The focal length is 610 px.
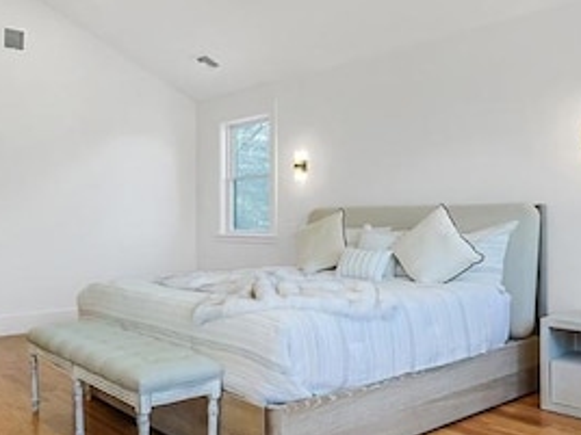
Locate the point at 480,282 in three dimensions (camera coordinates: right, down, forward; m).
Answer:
(1.21, 0.42, 4.12)

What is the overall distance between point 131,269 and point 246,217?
4.68 feet

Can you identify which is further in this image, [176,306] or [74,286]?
[74,286]

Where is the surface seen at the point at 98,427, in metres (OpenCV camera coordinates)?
(-1.09, 1.18, 3.33)

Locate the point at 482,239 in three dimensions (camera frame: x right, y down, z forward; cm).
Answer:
(126, 14, 426)

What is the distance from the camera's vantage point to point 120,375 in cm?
258

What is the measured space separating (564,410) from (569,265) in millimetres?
965

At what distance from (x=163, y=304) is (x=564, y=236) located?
2.70m

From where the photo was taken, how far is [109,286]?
375cm

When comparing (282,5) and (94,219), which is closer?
(282,5)

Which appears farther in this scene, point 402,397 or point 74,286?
point 74,286

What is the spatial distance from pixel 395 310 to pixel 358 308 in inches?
10.3

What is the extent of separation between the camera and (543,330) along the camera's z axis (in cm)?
387

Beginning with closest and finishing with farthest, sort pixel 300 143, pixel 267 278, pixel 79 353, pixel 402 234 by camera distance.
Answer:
pixel 79 353 → pixel 267 278 → pixel 402 234 → pixel 300 143

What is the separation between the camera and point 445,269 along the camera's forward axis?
13.7ft

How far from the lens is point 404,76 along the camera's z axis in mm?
5126

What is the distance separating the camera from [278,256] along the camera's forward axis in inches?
248

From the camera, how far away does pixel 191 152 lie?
23.8ft

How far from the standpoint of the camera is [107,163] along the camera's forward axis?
255 inches

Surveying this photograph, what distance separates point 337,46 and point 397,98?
717 mm

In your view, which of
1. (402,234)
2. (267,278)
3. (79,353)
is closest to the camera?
(79,353)

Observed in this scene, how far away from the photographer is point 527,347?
4.21 metres

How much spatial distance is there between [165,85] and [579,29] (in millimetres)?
4353
